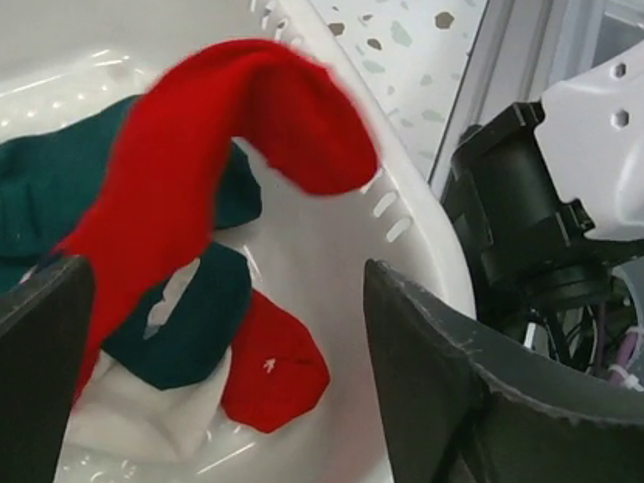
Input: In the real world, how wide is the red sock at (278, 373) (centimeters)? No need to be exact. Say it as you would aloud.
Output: five centimetres
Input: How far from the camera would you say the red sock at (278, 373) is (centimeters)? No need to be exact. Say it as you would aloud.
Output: thirty-three centimetres
